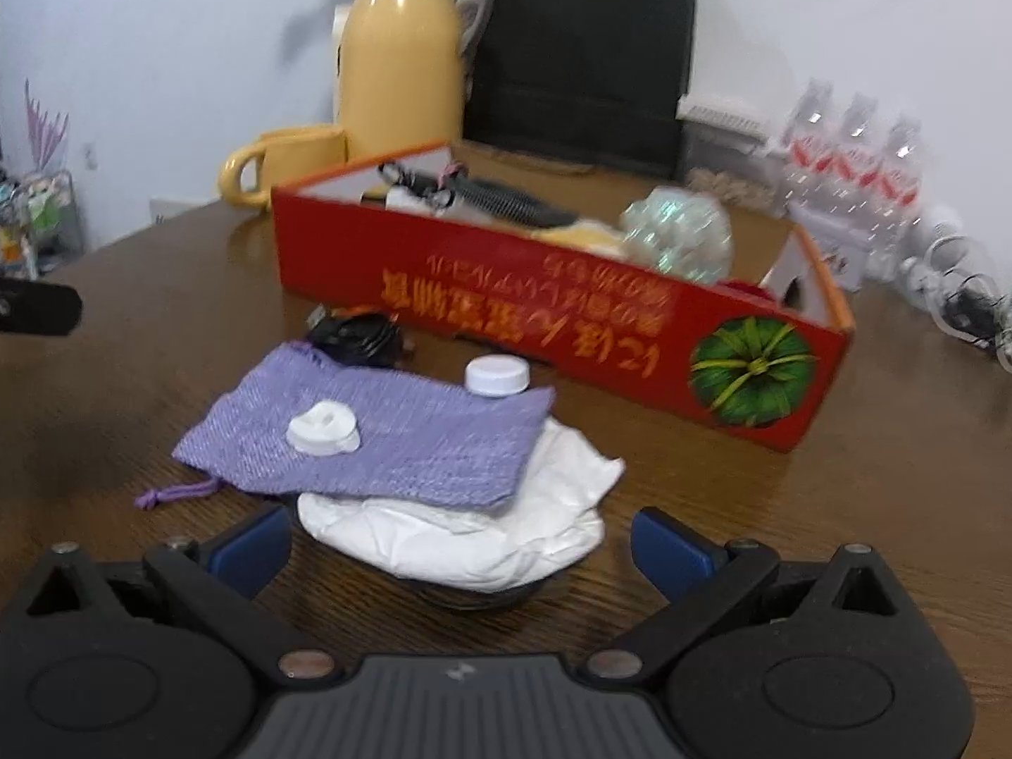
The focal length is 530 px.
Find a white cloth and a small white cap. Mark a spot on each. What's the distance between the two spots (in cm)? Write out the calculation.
White cloth: pixel (510, 547), depth ≈ 14.7 cm
Small white cap: pixel (491, 375), depth ≈ 24.3 cm
Gap across the image ≈ 5.2 cm
Depth gap = 24.3 − 14.7 = 9.6 cm
Distance = √(gap across the image² + depth gap²) = √(5.2² + 9.6²) = 10.9 cm
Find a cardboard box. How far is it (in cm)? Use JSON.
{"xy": [749, 366], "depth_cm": 21.2}
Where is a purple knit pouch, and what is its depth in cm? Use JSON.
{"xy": [420, 420], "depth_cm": 22.3}
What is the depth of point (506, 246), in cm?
24.1
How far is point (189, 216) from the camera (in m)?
0.494
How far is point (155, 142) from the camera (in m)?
1.039
